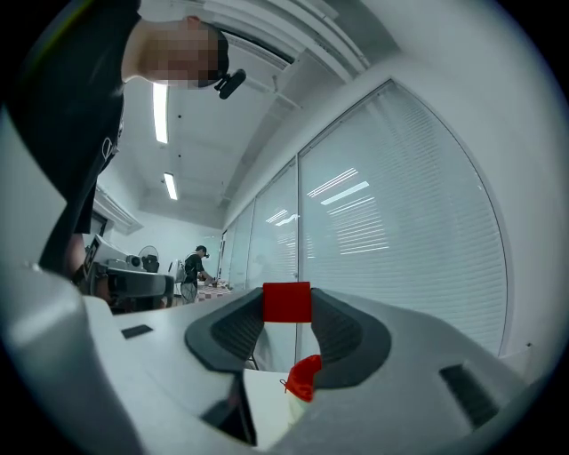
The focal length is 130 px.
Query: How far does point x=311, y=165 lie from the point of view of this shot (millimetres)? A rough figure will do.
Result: 1134
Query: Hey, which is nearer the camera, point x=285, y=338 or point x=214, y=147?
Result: point x=285, y=338
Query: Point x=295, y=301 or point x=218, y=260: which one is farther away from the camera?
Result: point x=218, y=260
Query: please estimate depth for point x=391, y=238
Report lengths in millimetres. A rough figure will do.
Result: 501
